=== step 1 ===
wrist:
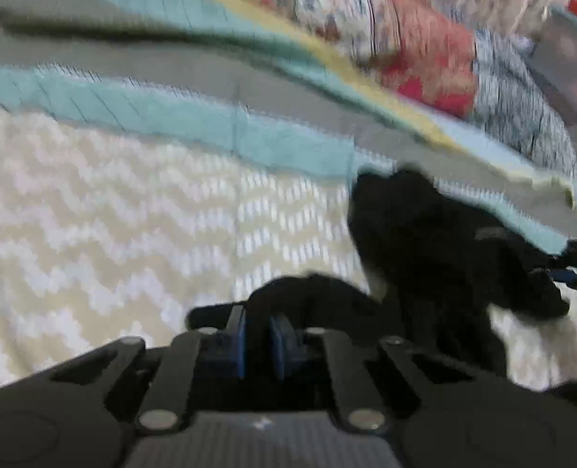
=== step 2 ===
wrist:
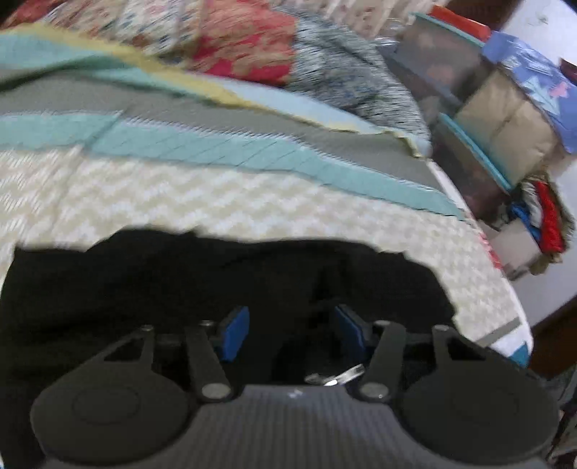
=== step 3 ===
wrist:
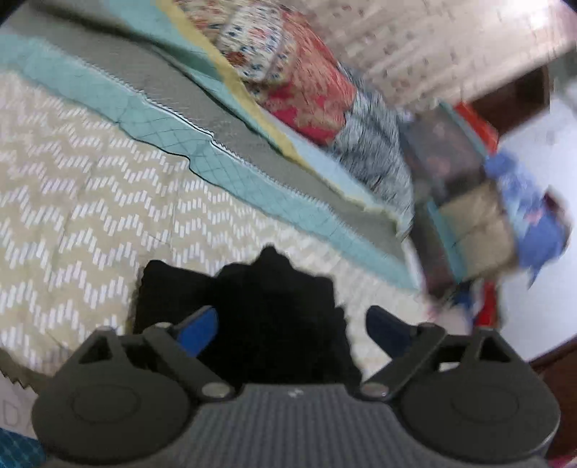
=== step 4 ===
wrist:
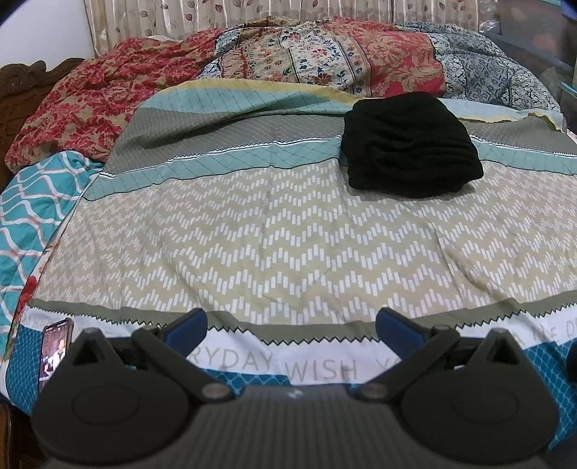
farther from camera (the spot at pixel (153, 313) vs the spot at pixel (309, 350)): the spot at pixel (153, 313)
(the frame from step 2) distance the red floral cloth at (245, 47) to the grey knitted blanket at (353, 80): 0.305 metres
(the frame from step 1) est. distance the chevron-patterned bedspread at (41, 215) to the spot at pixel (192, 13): 0.347 metres
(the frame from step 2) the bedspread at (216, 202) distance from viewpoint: 0.269 metres
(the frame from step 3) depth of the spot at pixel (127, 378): 0.056 metres
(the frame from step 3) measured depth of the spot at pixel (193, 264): 0.260 metres
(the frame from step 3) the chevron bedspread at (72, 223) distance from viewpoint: 0.166 metres
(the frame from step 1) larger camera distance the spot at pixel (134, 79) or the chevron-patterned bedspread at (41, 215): the spot at pixel (134, 79)
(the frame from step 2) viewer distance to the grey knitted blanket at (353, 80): 0.593 metres
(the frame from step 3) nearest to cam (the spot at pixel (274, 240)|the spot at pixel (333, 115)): the spot at pixel (274, 240)
